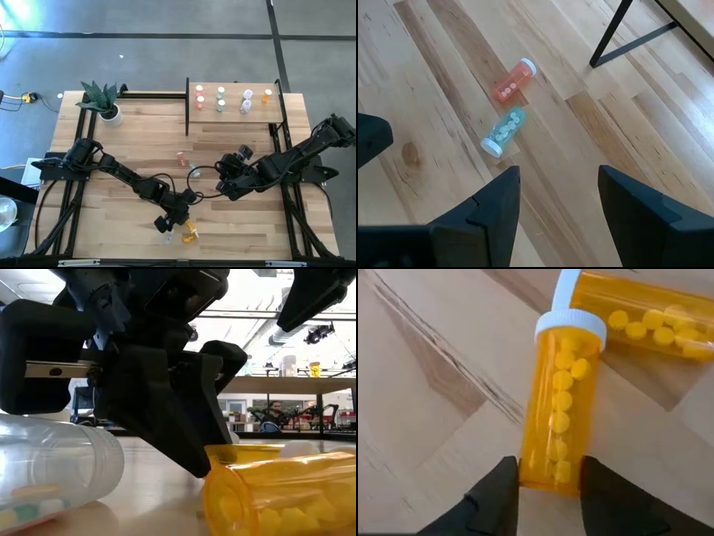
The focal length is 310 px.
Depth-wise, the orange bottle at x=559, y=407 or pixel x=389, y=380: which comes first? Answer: the orange bottle at x=559, y=407
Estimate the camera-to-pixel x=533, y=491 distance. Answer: 0.114 m
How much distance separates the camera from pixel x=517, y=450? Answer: 0.121 m
